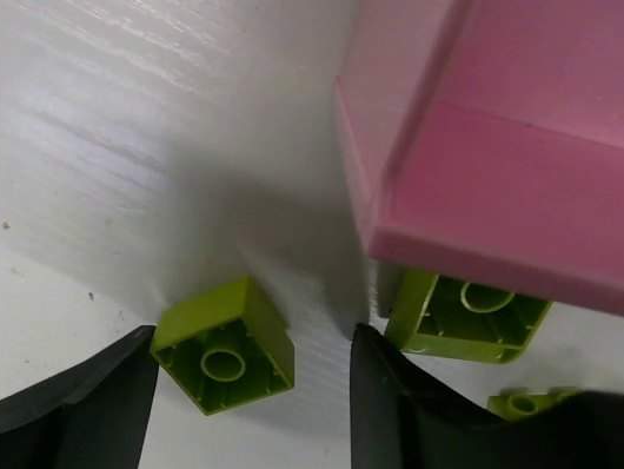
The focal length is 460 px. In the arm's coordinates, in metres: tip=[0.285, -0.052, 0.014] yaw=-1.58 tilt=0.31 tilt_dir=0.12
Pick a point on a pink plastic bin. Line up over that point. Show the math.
Pink plastic bin: pixel (486, 109)
Going straight down, the gripper lands at: (236, 338)
Offset right in the image ~ 0.060 m
Offset up in the image ~ 0.072 m
Image right, in the arm's axes = (cos(yaw), sin(yaw)) = (cos(-1.58), sin(-1.58)) = (-0.009, -1.000)
Image up, in the arm's axes = (-sin(yaw), cos(yaw)) = (1.000, -0.009)
Move = offset right * image right + offset up * image up = 0.060 * (-0.009, -1.000) + 0.072 * (1.000, -0.009) = (0.071, -0.061) m
Target = tip + move = (0.285, -0.052) + (0.071, -0.061) = (0.356, -0.113) m
Length of the move = sqrt(0.071**2 + (-0.061)**2) = 0.094 m
Already lined up (within 0.02 m)? 0.094 >= 0.02, so no
